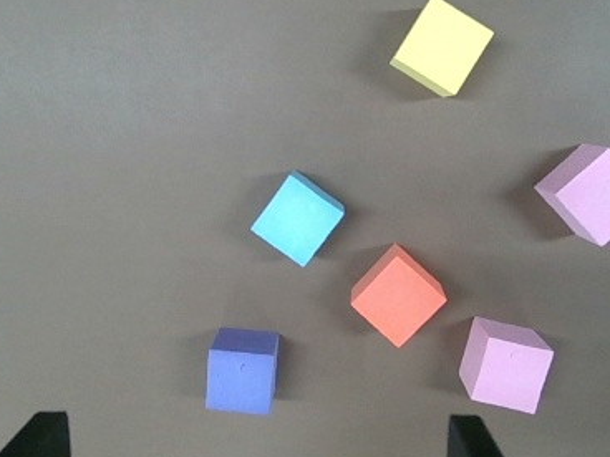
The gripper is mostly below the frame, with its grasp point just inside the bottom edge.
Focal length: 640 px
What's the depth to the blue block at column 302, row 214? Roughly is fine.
about 0.57 meters

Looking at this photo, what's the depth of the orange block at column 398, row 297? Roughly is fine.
about 0.57 meters

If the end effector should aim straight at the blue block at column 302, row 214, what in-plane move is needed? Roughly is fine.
0.01 meters right and 0.02 meters up

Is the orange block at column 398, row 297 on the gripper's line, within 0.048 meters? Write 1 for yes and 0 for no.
0

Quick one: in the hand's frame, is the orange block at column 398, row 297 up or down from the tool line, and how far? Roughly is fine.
0.05 meters down

